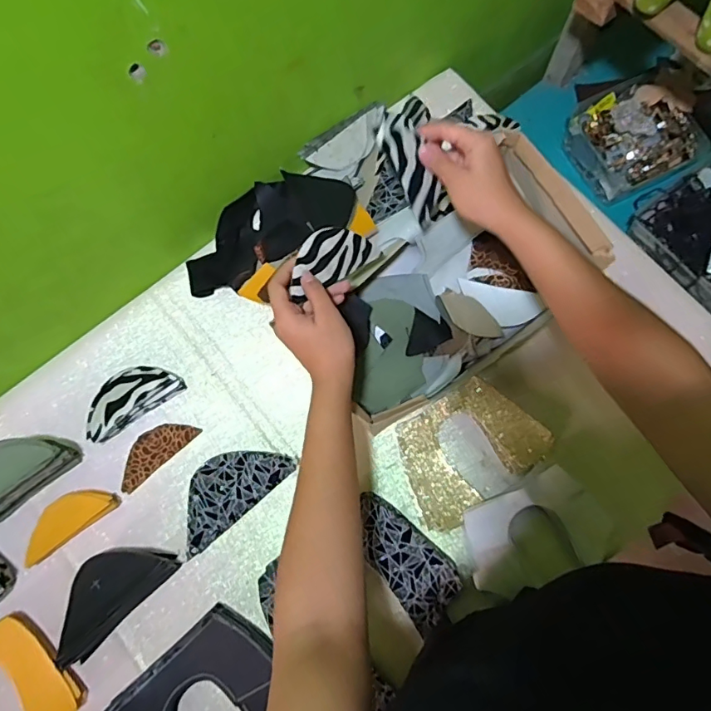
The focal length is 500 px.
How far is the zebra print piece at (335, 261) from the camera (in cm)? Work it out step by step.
Opposite edges: (288, 291), (372, 243)
True span ≈ 9.5 cm
Apparent span = √((372 − 288)² + (291 − 243)²) = 97 px
Distance from the camera = focal length × true span / apparent span = 500 × 9.5 / 97 = 49.0 cm
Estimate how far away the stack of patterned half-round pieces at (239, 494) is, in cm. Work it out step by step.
Opposite edges: (186, 554), (293, 459)
True span ≈ 16.7 cm
Apparent span = √((293 − 186)² + (554 − 459)²) = 143 px
Distance from the camera = focal length × true span / apparent span = 500 × 16.7 / 143 = 58.4 cm
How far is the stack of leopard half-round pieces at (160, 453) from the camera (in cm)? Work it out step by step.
Opposite edges: (122, 492), (197, 427)
True span ≈ 11.9 cm
Apparent span = √((197 − 122)² + (492 − 427)²) = 99 px
Distance from the camera = focal length × true span / apparent span = 500 × 11.9 / 99 = 60.1 cm
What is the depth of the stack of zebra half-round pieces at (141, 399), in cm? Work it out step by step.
Opposite edges: (87, 439), (180, 376)
True span ≈ 13.6 cm
Apparent span = √((180 − 87)² + (439 − 376)²) = 112 px
Distance from the camera = focal length × true span / apparent span = 500 × 13.6 / 112 = 60.7 cm
